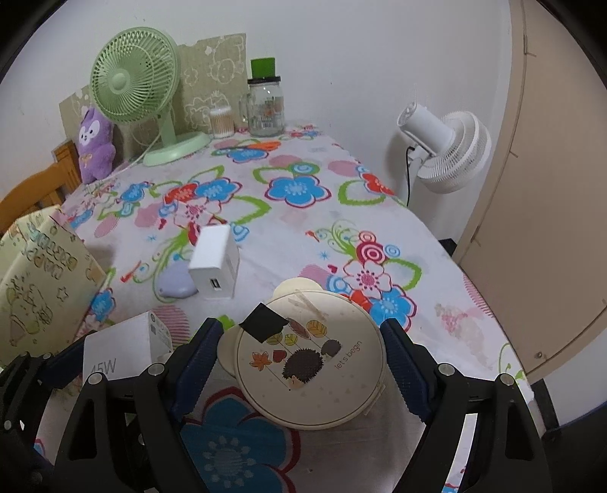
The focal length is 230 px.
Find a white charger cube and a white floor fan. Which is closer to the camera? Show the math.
White charger cube: pixel (216, 257), depth ~ 15.4 cm
White floor fan: pixel (452, 149), depth ~ 48.0 cm
Comparison: 15.4 < 48.0
Answer: white charger cube
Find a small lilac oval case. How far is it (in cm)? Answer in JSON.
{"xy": [175, 283], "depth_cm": 17.1}
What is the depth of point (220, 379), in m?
0.129
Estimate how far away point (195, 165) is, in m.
0.371
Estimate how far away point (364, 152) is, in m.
0.691
